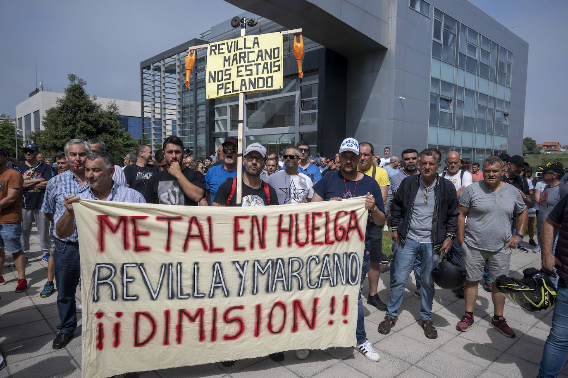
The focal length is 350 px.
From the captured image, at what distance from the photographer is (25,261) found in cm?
501

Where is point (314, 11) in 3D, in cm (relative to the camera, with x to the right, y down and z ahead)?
(117, -683, 1341)

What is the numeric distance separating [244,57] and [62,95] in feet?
289

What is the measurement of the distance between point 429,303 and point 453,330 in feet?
1.47

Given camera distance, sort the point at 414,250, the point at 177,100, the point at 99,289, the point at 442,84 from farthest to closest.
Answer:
1. the point at 177,100
2. the point at 442,84
3. the point at 414,250
4. the point at 99,289

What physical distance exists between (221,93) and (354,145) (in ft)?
5.60

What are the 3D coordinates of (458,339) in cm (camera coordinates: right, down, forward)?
(190, 163, 380)

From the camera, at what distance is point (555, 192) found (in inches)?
244

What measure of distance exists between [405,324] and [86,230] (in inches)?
139

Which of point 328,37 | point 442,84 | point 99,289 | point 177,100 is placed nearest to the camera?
point 99,289

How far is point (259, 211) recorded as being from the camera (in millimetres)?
3078

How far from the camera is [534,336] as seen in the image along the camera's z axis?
3.92m

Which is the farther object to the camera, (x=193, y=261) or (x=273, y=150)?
(x=273, y=150)

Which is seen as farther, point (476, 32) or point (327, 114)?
point (476, 32)

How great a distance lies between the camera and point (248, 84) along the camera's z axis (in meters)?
3.90

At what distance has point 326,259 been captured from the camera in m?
3.26

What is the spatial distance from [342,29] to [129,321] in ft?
48.5

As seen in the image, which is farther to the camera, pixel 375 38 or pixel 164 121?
pixel 164 121

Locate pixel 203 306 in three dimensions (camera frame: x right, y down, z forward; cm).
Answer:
(-67, 99, 292)

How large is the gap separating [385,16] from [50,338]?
17461 millimetres

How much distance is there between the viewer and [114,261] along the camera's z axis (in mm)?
2773

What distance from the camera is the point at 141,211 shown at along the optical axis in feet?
9.32

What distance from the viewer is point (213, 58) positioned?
408 centimetres
